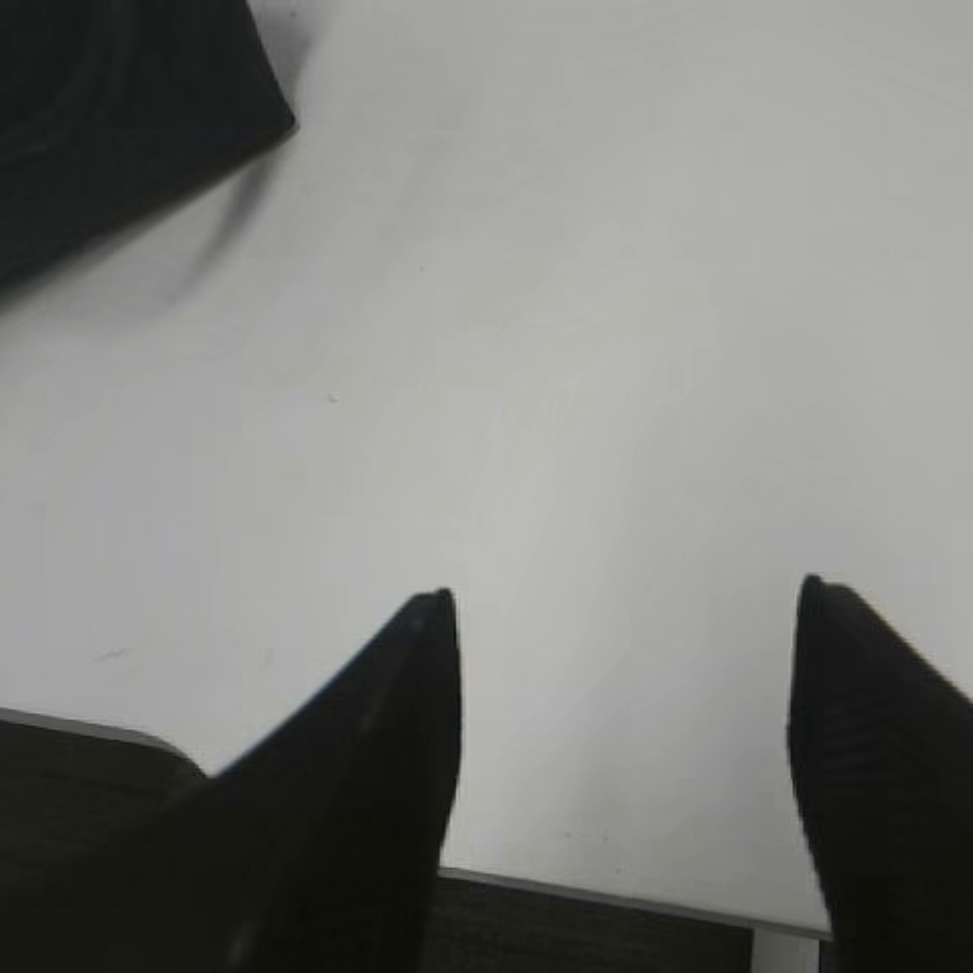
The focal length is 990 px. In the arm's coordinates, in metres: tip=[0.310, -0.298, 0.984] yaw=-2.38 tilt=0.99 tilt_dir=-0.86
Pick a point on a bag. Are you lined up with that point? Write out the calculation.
Bag: at (108, 110)
Where the gripper would land if lowered vertically: (565, 911)
Offset right in the picture: about -0.190 m
Offset up in the picture: about 0.289 m
Picture right, in the arm's axes = (cos(yaw), sin(yaw)) = (cos(-2.38), sin(-2.38)) = (-0.724, -0.690)
Picture up, in the arm's axes = (-sin(yaw), cos(yaw)) = (0.690, -0.724)
Move = offset right * picture right + offset up * picture up = -0.190 * (-0.724, -0.690) + 0.289 * (0.690, -0.724) = (0.337, -0.078) m
Goal = tip + move = (0.310, -0.298) + (0.337, -0.078) = (0.647, -0.376) m
Length of the move = sqrt(0.337^2 + (-0.078)^2) = 0.346 m
Lined up (within 0.02 m)? 0.346 >= 0.02, so no
